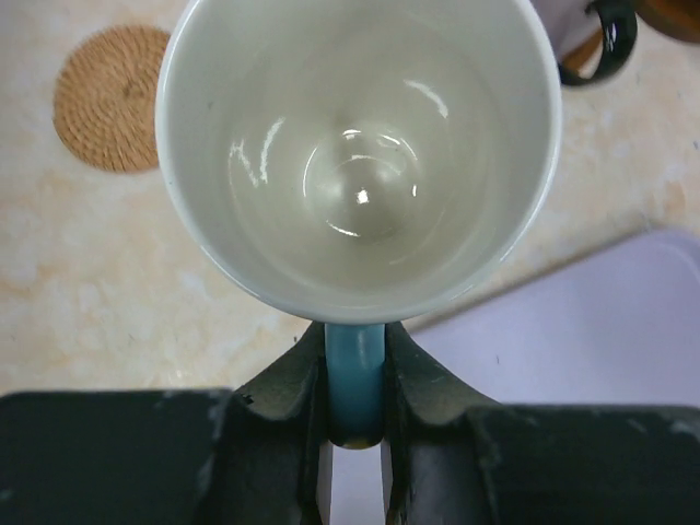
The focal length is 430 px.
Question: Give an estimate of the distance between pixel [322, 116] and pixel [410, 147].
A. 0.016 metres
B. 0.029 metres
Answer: B

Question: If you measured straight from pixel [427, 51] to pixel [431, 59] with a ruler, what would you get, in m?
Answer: 0.002 metres

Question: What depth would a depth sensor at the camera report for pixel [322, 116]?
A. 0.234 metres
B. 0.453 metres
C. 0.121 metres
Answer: C

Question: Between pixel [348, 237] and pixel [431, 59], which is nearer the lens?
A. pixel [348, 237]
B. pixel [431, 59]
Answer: B

